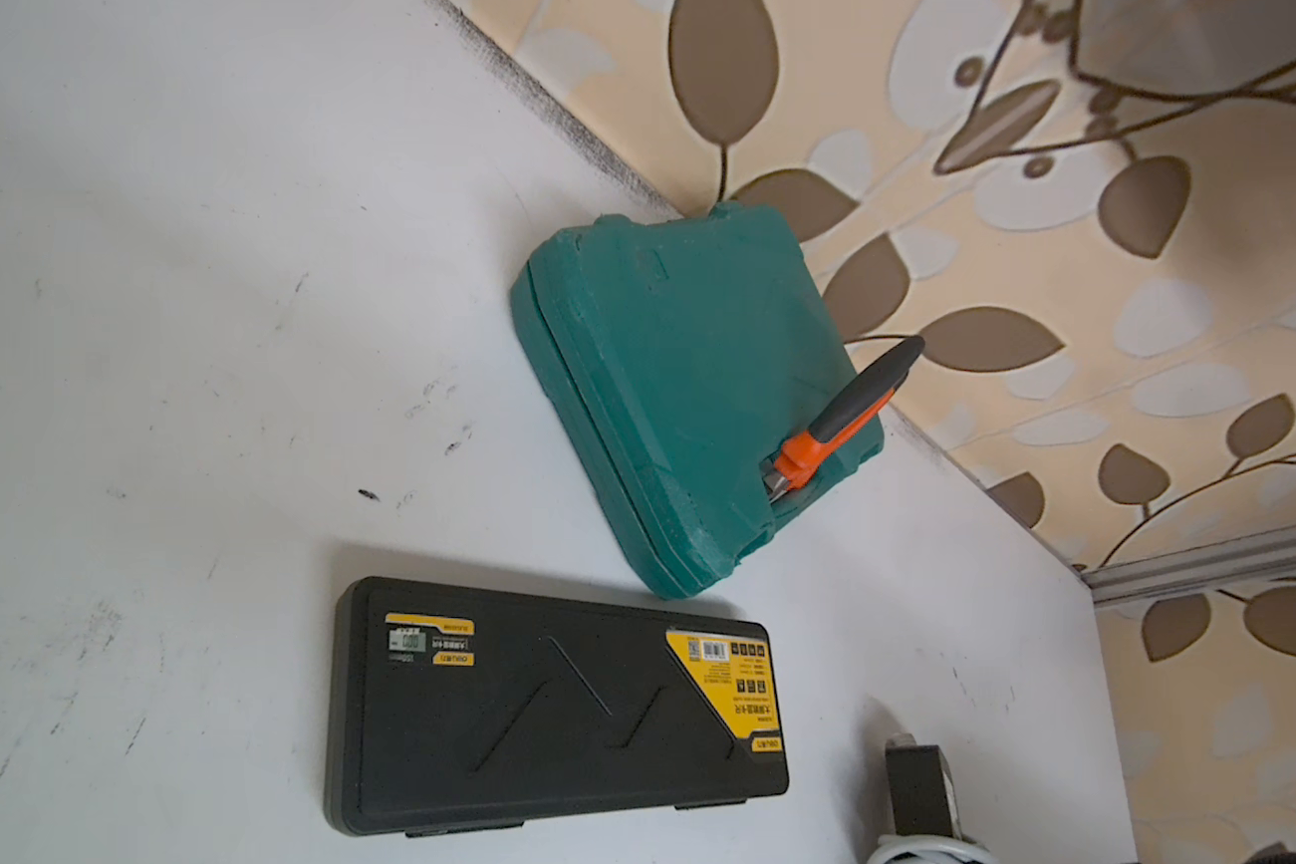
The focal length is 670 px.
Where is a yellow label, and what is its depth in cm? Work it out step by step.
Pixel: (726, 666)
Endpoints: (710, 634), (778, 728)
Span in the image = sqrt((778 - 710)^2 + (728 - 634)^2) = 116 px
Actual span: about 6.4 cm
Depth = focal length * actual span / span in the image = 670 * 6.4 / 116 = 37.0 cm
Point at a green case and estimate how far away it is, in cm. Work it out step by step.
Pixel: (679, 338)
Endpoints: (622, 217), (775, 530)
Span in the image = sqrt((775 - 622)^2 + (530 - 217)^2) = 348 px
Actual span: about 18.0 cm
Depth = focal length * actual span / span in the image = 670 * 18.0 / 348 = 34.7 cm
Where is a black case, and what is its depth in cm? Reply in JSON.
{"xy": [547, 712], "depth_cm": 28.6}
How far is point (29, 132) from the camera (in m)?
0.255
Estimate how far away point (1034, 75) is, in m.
0.417
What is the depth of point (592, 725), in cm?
29.8
